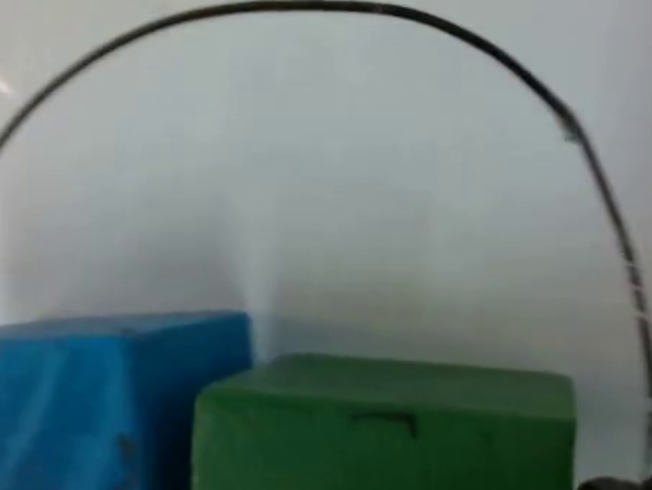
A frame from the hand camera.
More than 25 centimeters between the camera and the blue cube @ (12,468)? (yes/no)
no
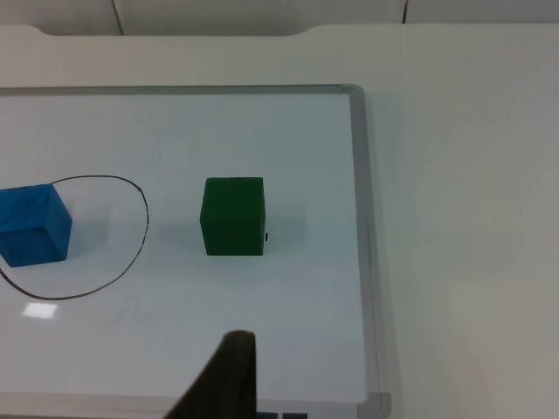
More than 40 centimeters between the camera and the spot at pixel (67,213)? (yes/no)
yes
